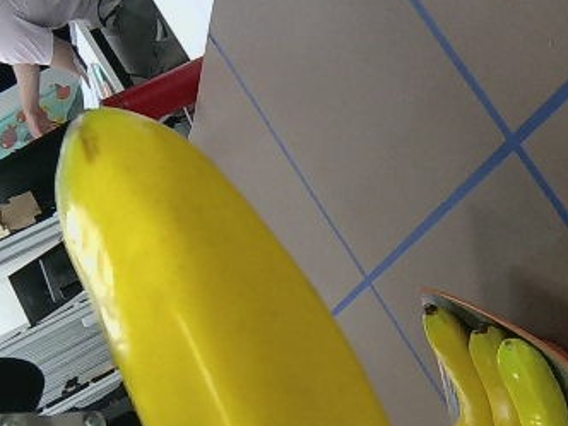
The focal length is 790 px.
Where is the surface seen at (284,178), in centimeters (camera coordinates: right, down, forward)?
(0.1, -4.6, 109.5)

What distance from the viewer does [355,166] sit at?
0.90m

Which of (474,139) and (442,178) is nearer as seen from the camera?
(474,139)

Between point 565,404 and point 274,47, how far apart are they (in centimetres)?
51.2

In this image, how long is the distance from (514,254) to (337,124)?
26.8 centimetres

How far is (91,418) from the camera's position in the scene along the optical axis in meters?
0.22

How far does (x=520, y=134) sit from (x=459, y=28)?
0.10 metres

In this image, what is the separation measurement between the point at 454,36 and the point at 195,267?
543 mm

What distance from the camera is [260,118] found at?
1073 mm

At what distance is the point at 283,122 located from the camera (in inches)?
39.92

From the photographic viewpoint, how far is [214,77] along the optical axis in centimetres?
115.4

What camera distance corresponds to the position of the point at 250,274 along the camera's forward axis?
150 millimetres

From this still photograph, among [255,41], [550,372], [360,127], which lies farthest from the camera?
[255,41]

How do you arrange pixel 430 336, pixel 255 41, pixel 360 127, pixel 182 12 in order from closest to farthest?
pixel 430 336
pixel 360 127
pixel 255 41
pixel 182 12

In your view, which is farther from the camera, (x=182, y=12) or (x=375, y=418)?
(x=182, y=12)

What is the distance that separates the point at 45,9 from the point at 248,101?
1622mm

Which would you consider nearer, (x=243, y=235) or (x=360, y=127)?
(x=243, y=235)

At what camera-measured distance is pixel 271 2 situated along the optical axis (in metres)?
0.89

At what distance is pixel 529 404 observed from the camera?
0.66 meters

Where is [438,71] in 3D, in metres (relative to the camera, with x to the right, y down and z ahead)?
(0.131, -0.120, 0.685)

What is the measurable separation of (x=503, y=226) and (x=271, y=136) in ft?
1.44

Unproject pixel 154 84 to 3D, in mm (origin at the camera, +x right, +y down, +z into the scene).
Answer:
(-215, -212, 1331)

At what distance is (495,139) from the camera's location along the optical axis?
65.9 centimetres
